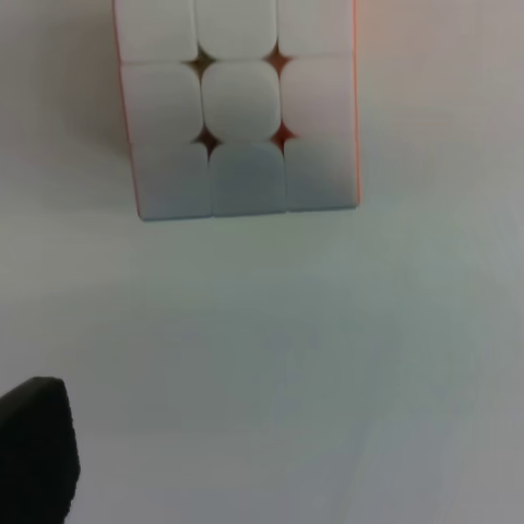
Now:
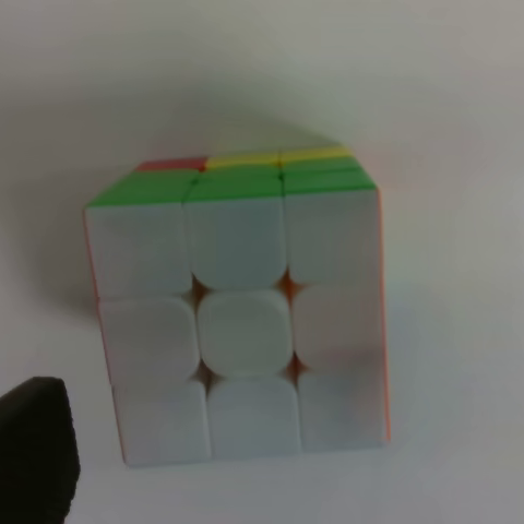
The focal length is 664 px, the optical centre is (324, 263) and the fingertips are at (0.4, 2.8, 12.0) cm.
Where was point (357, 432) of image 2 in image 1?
[332, 192]
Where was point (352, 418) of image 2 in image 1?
[328, 180]
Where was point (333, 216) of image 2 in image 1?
out of view
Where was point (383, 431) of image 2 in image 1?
[353, 192]
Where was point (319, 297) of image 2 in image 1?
[302, 70]
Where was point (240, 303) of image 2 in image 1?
[237, 72]
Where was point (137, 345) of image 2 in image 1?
[152, 107]
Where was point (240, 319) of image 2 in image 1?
[237, 87]
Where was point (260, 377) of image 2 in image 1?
[252, 141]
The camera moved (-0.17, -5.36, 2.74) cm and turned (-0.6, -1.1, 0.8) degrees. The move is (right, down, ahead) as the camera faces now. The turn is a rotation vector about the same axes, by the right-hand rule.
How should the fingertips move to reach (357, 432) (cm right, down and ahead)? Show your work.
In image 1: (332, 192)
Lens distortion: small
Corrected for the turn = (332, 192) rotated by (0.6, 1.1, -0.8) degrees = (344, 185)
Disparity in y = 185 - 432 = -247 px
Pixels from centre = 185 - 263 = -78 px
Depth = (focal length · move down - pixels from centre · move ahead) / disparity = (664 · (-5.36) - (-78) · 2.74) / (-247) = (-3559.04 - (-213.72)) / (-247) = -3345.32 / (-247) = 13.5 cm
Right of the camera = (x - centre x) · depth / focal length = (357 - 324) · 13.5 / 664 = 0.7 cm
Down from the camera = (y - centre y) · depth / focal length = (432 - 263) · 13.5 / 664 = 3.4 cm
Offset = (right, down, depth) - fingertips = (0.7, 3.4, 13.5) - (0.4, 2.8, 12.0) = (0.3, 0.6, 1.5) cm
Is that point where the fingertips would close? maybe
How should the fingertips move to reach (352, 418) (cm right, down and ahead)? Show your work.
In image 1: (328, 180)
Lens distortion: small
Corrected for the turn = (328, 180) rotated by (0.6, 1.1, -0.8) degrees = (340, 173)
Disparity in y = 173 - 418 = -245 px
Pixels from centre = 173 - 263 = -90 px
Depth = (focal length · move down - pixels from centre · move ahead) / disparity = (664 · (-5.36) - (-90) · 2.74) / (-245) = (-3559.04 - (-246.6)) / (-245) = -3312.44 / (-245) = 13.5 cm
Right of the camera = (x - centre x) · depth / focal length = (352 - 324) · 13.5 / 664 = 0.6 cm
Down from the camera = (y - centre y) · depth / focal length = (418 - 263) · 13.5 / 664 = 3.2 cm
Offset = (right, down, depth) - fingertips = (0.6, 3.2, 13.5) - (0.4, 2.8, 12.0) = (0.2, 0.4, 1.5) cm
Is that point where the fingertips would close? maybe
